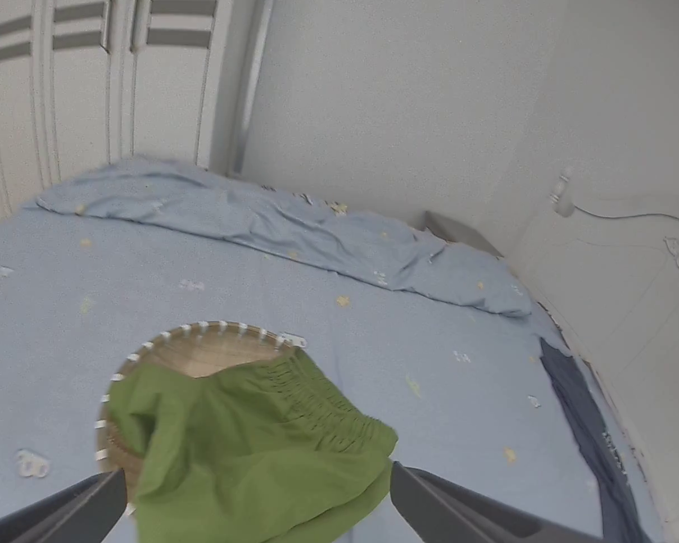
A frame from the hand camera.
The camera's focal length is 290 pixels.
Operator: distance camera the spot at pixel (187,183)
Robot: 31.5 inches.
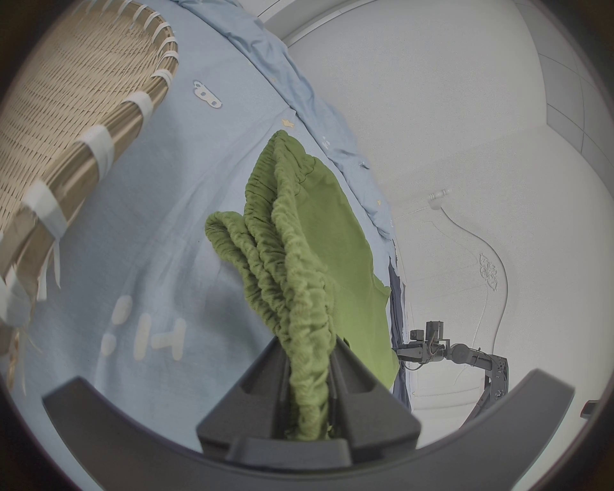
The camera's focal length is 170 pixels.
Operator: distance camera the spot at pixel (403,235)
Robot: 44.3 inches.
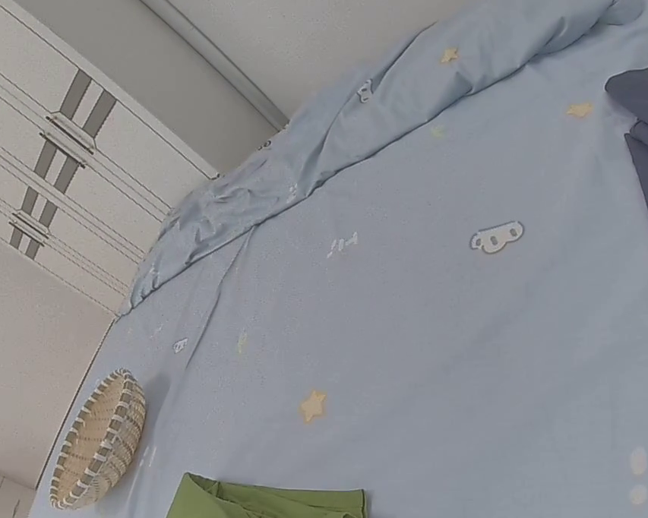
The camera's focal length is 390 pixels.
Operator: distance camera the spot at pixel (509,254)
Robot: 13.0 inches.
